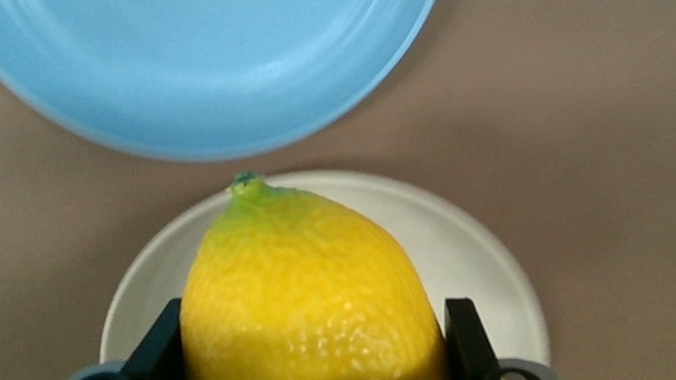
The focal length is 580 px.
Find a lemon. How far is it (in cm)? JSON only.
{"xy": [315, 346], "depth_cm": 11.4}
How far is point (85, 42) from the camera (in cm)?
22.3
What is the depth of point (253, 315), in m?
0.118
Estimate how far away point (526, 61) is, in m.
0.242
